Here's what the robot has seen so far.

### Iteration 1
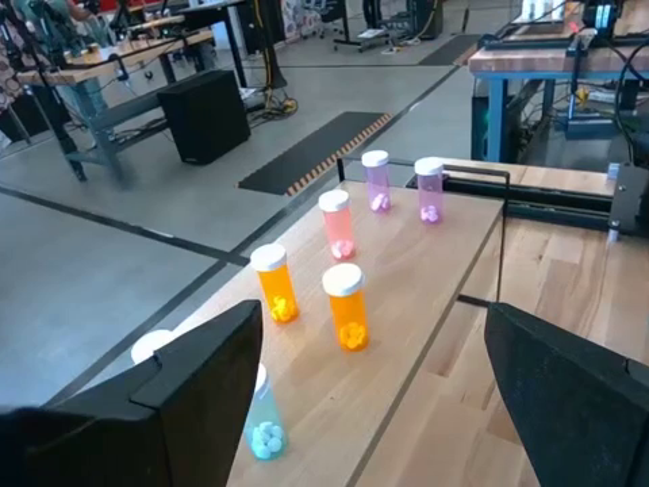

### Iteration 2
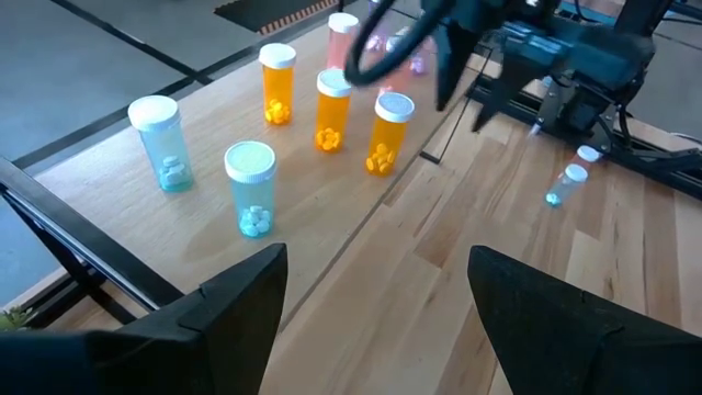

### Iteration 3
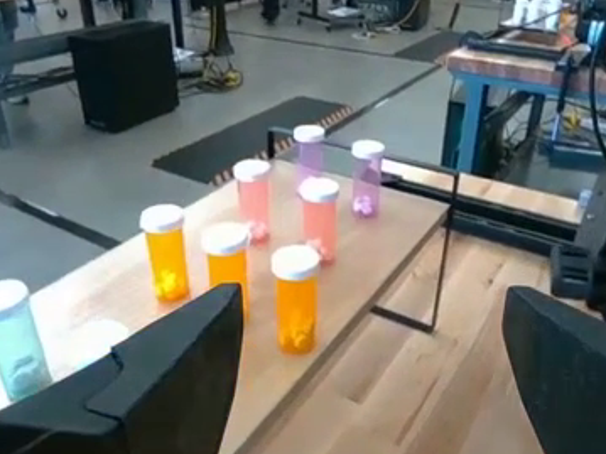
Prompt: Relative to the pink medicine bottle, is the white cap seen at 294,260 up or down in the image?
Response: down

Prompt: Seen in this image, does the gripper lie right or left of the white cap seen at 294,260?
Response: right

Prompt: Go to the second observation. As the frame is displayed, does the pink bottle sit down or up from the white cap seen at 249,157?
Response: up

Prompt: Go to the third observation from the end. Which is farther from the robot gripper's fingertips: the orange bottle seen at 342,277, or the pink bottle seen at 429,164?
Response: the pink bottle

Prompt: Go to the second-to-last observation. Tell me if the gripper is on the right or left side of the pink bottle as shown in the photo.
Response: right

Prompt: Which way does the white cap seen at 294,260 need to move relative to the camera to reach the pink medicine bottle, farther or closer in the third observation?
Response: farther

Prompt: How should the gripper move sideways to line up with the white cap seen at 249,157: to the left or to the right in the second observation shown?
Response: left

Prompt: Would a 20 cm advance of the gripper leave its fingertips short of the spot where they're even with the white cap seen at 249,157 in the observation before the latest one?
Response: no

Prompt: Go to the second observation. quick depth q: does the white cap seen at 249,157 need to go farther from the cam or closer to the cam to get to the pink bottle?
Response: farther

